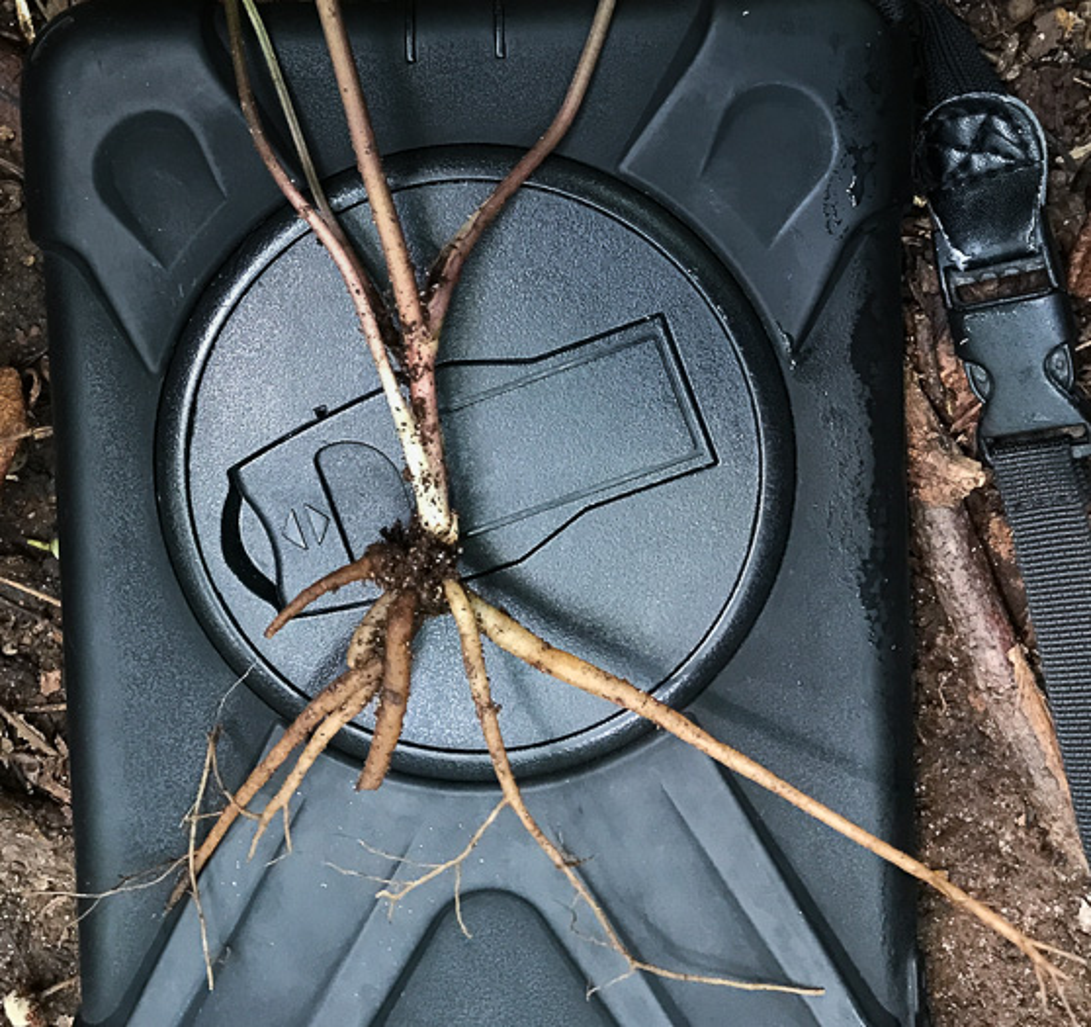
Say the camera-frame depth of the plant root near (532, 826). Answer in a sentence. It's roughly 39.5 cm from the lens.
